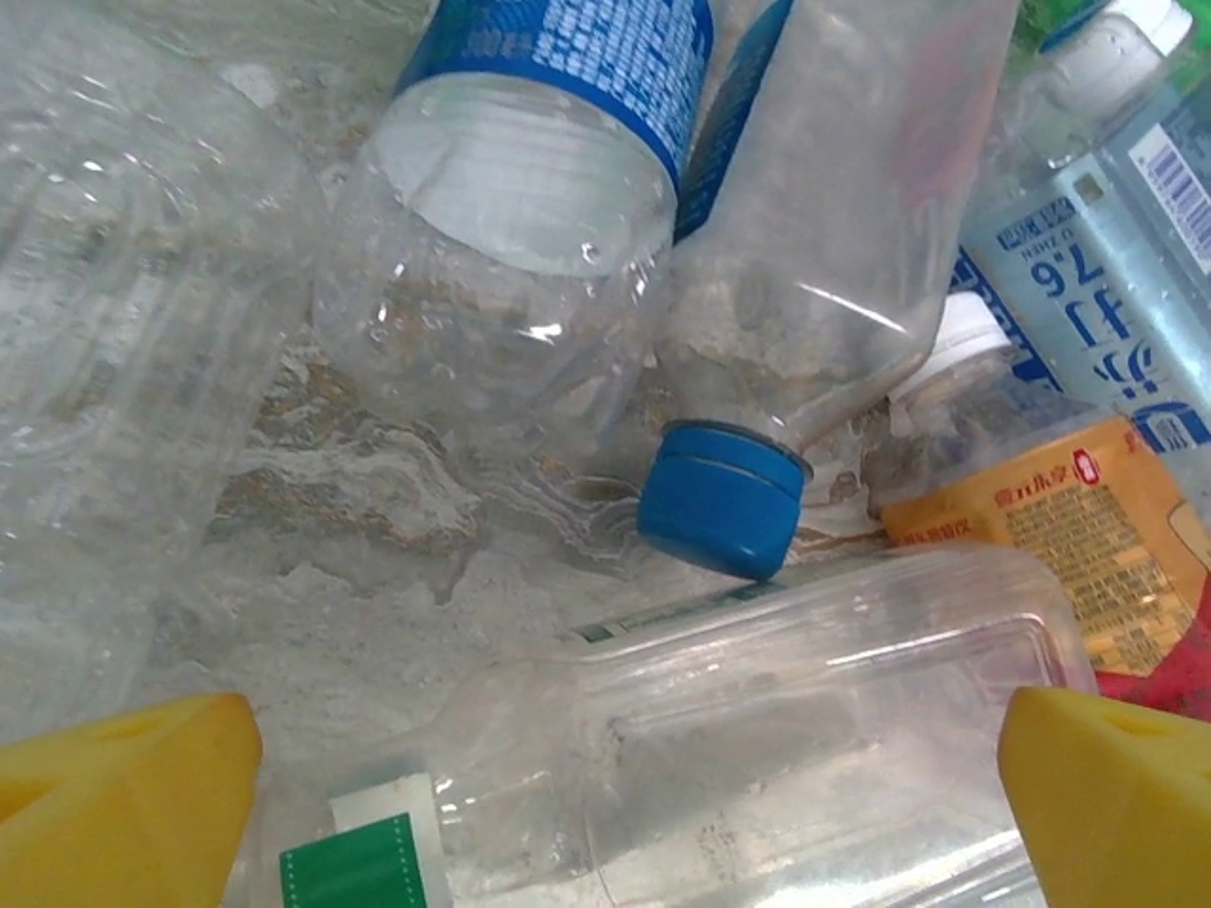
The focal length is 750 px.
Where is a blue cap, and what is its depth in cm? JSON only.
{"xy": [721, 500], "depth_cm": 13.5}
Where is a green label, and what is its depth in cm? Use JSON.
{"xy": [360, 869], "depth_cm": 10.5}
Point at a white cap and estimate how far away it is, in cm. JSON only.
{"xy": [969, 331], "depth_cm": 17.3}
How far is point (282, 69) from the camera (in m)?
0.158
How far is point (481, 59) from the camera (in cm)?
11.4
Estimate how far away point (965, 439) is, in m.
0.166
